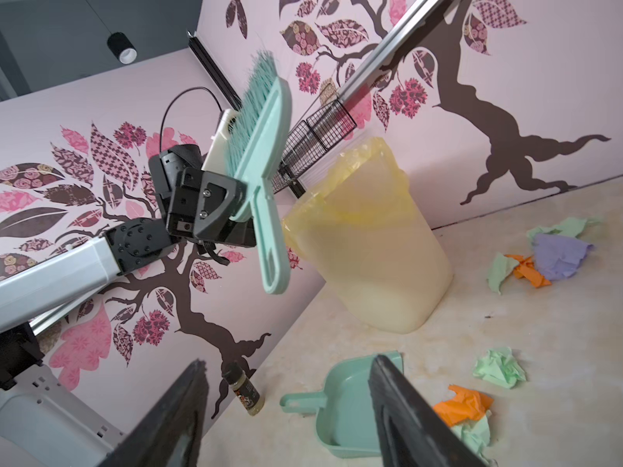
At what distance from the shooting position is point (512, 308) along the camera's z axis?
39.4 cm

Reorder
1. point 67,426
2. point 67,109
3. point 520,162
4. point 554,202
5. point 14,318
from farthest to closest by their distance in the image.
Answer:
1. point 67,109
2. point 520,162
3. point 554,202
4. point 67,426
5. point 14,318

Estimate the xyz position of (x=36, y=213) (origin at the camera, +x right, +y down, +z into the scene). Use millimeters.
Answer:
(-680, -45, 582)

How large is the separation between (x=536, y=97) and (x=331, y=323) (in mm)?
596

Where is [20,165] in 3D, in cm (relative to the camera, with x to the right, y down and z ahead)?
(-73.1, -15.9, 58.0)

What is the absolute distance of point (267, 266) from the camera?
16.4cm

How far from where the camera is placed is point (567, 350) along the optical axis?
31.1 cm

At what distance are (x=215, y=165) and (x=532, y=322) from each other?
42.8 cm

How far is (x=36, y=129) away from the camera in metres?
0.611

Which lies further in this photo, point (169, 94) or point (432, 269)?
point (169, 94)

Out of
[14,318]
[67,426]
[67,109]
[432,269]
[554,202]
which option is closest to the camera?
[14,318]

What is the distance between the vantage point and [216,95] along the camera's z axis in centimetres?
92.1

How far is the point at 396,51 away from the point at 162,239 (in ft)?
2.005

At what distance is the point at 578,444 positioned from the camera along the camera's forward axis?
0.250 m

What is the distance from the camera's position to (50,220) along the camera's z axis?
59.5 cm

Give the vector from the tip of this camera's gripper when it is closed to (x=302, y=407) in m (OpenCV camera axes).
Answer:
(-0.008, 0.221, 0.347)

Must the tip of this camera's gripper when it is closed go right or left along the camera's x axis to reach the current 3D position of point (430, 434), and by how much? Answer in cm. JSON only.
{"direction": "right", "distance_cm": 3.7}

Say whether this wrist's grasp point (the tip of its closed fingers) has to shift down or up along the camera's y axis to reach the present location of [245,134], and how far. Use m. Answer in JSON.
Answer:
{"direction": "up", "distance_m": 0.132}

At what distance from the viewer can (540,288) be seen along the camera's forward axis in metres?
0.391

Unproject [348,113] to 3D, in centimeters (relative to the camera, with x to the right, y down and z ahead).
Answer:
(9.4, -30.0, 69.8)

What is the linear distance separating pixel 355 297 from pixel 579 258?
1.006 ft

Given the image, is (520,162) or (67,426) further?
(520,162)

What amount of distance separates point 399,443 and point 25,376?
46.8 cm

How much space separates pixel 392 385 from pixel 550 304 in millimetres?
397

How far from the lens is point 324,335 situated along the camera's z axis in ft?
2.119

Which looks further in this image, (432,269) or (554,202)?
(554,202)

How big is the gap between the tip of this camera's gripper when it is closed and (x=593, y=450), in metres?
0.300
